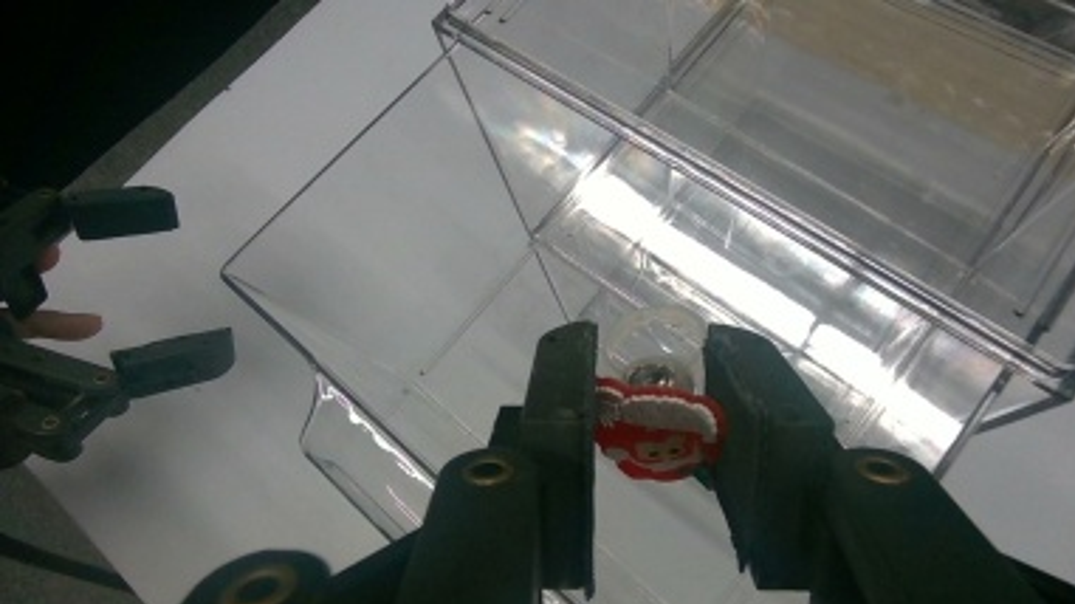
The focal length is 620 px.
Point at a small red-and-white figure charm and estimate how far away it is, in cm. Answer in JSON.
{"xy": [656, 427], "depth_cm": 9.3}
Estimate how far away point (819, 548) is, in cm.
7.5
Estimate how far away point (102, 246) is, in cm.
41.5
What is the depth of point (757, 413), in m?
0.08
